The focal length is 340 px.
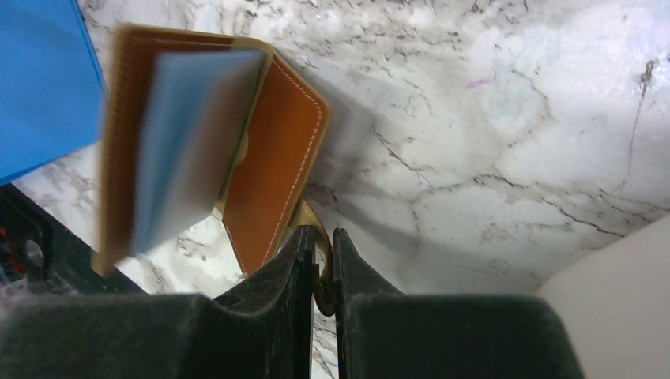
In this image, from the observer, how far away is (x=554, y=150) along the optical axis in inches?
4.97

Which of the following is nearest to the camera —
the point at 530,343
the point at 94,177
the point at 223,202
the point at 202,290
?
the point at 530,343

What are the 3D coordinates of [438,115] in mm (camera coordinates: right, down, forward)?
(42, -32, 143)

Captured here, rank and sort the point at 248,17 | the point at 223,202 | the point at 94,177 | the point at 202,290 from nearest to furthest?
the point at 248,17
the point at 223,202
the point at 202,290
the point at 94,177

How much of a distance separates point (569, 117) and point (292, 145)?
0.356ft

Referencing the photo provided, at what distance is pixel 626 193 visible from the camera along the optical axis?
11.9 cm

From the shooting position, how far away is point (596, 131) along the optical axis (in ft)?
0.391

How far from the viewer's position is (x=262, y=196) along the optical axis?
0.172 metres

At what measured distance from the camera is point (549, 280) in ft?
0.451

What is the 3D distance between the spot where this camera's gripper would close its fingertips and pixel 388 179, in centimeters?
3.9

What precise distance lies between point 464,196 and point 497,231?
0.020 m

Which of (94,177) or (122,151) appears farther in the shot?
(94,177)

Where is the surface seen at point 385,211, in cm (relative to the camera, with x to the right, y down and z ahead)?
(2.3, 0.9, 16.4)

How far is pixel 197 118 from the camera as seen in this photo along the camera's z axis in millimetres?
145

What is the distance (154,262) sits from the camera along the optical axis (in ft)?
0.869

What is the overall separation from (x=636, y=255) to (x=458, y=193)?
65 millimetres

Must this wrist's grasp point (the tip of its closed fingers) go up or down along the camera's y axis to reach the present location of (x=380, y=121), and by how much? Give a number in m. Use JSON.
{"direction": "up", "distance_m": 0.050}

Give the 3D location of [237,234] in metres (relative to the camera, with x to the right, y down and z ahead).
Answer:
(-0.056, 0.024, 0.193)

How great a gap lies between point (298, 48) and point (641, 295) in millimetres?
174

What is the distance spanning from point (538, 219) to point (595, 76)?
0.055 meters

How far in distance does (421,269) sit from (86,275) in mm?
325

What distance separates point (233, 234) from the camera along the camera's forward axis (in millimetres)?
196

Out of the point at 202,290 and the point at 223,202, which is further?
the point at 202,290

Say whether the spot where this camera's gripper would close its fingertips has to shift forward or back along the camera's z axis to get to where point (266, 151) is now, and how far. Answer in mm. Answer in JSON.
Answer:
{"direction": "forward", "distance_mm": 19}

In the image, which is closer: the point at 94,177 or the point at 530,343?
the point at 530,343

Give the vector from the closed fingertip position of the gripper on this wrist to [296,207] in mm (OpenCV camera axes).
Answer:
(-13, -12, 11)

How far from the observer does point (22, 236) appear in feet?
1.149
